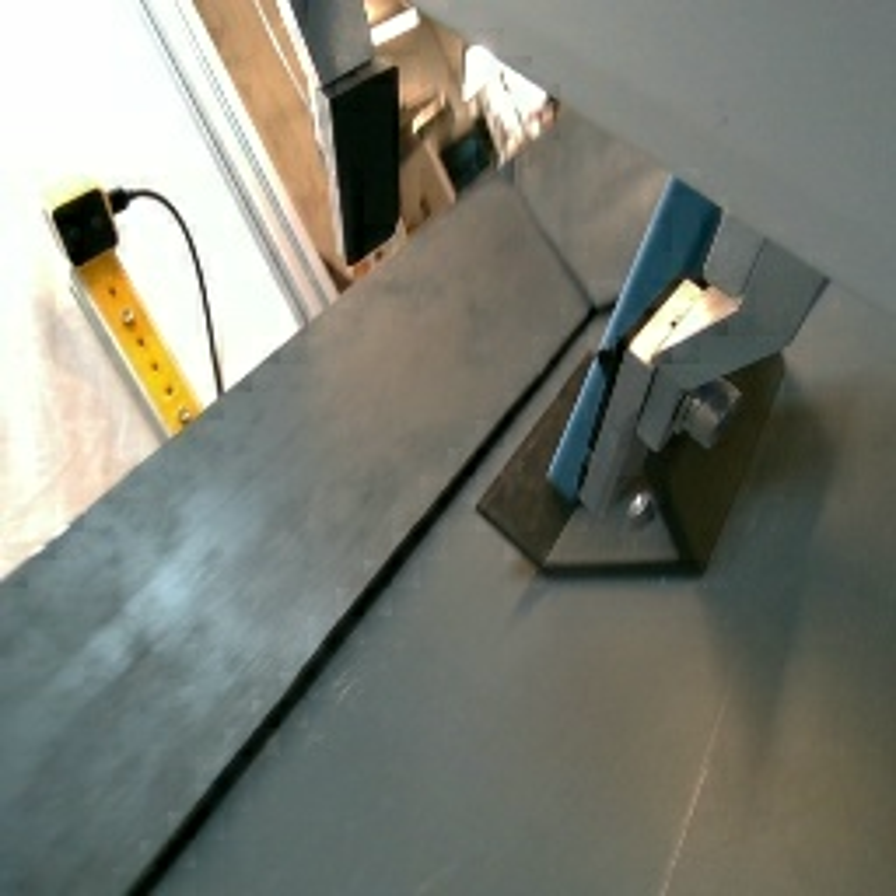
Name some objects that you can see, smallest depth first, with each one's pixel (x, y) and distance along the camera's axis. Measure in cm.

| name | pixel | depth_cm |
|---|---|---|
| small black camera | [85, 225] | 45.2 |
| yellow perforated bar | [113, 299] | 48.3 |

